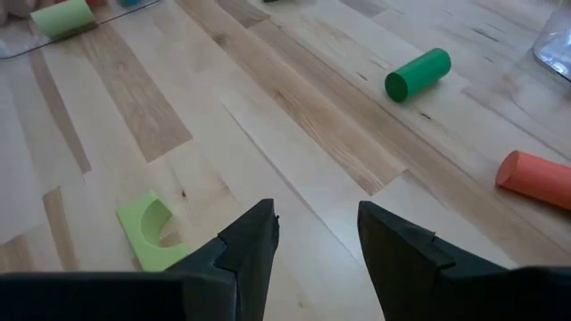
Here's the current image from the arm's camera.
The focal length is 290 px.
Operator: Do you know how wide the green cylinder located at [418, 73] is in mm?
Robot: 29 millimeters
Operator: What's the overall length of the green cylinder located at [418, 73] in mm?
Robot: 68 millimeters
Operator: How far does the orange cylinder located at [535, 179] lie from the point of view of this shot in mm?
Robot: 209 millimeters
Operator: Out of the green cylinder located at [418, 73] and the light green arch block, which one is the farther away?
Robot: The green cylinder
